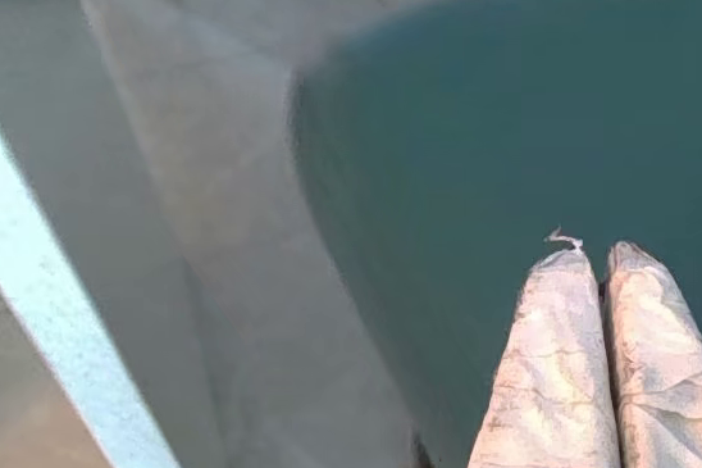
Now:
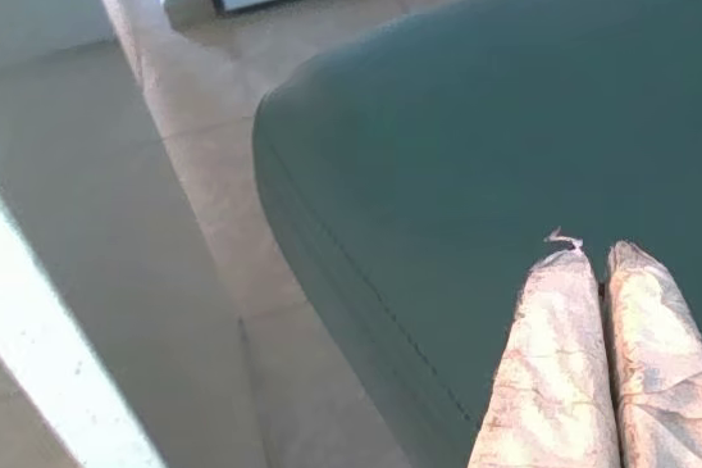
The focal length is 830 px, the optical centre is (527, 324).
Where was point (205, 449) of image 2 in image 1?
[156, 360]
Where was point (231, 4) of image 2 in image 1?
out of view
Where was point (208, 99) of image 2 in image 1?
[153, 45]
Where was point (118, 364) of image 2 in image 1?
[81, 264]
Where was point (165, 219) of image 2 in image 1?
[117, 149]
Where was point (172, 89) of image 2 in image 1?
[116, 33]
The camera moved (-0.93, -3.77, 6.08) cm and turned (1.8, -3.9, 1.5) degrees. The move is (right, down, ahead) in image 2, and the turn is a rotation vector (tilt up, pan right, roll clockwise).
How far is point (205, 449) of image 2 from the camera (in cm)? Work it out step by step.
Same point in image 1: (156, 360)
Lens distortion: small
Corrected for the turn = (156, 360) rotated by (-1.8, 3.9, -1.5) degrees = (223, 394)
Shift in y = 394 - 449 = -55 px
Pixels from centre = 394 - 324 = 70 px
Depth = (focal length · move down - pixels from centre · move ahead) / shift = (830 · (-3.77) - 70 · 6.08) / (-55) = (-3129.1 - 425.6) / (-55) = -3554.7 / (-55) = 64.6 cm
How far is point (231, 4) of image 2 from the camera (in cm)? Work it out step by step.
Same point in image 1: out of view, so can't triangulate
Estimated depth ≈ 182.8 cm
